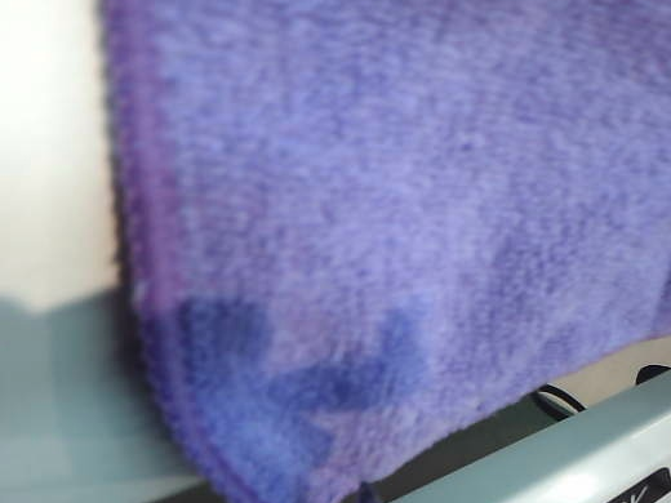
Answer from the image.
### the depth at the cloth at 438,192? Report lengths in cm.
~9.4 cm.

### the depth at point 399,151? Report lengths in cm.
~8.7 cm.

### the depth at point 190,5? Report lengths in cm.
~6.3 cm.

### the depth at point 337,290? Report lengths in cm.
~8.8 cm.

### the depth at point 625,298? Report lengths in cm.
~14.5 cm.

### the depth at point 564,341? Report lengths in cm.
~13.7 cm.

